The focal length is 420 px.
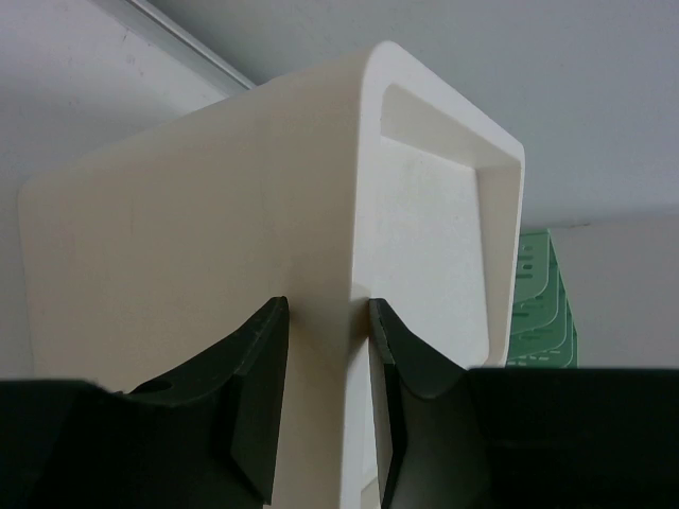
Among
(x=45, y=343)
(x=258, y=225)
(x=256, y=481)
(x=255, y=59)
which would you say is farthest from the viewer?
(x=255, y=59)

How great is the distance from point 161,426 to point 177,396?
1.6 cm

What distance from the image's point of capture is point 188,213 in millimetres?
173

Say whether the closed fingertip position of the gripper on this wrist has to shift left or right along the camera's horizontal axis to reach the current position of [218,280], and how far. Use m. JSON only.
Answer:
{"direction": "left", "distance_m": 0.044}

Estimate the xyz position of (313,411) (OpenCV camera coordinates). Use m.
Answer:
(-0.010, 0.053, 0.146)

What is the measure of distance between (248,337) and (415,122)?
142mm

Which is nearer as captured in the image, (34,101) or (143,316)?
(143,316)

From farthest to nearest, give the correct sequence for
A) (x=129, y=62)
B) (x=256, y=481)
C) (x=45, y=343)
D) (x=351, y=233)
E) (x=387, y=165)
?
(x=129, y=62) > (x=45, y=343) > (x=387, y=165) > (x=351, y=233) > (x=256, y=481)

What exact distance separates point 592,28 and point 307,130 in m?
0.405

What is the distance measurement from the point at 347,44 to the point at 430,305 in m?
0.315

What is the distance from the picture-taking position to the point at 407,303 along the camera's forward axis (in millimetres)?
244

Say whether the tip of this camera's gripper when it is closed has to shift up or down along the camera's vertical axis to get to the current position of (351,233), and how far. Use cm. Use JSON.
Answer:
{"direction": "up", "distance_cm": 2.5}

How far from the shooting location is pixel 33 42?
29.0 cm

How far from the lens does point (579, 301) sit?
2.953 ft

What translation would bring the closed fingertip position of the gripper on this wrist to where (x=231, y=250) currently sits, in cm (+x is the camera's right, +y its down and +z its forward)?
(-3.7, -2.0, 1.3)

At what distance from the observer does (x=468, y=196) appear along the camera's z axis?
12.93 inches

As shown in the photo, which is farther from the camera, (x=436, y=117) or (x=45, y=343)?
(x=45, y=343)

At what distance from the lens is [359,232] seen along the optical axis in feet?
0.438

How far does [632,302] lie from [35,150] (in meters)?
0.998

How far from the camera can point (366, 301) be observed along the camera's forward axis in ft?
0.461

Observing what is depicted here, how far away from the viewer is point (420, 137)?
0.228 meters

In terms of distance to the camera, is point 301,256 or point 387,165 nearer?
point 301,256

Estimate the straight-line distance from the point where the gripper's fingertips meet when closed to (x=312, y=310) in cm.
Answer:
0.8

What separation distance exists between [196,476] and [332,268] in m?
0.082

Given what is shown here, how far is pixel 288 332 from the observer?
145 millimetres

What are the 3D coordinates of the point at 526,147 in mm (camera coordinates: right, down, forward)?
(277, -169, 620)

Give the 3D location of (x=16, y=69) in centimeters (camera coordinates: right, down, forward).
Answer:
(-22.3, -13.0, 28.0)
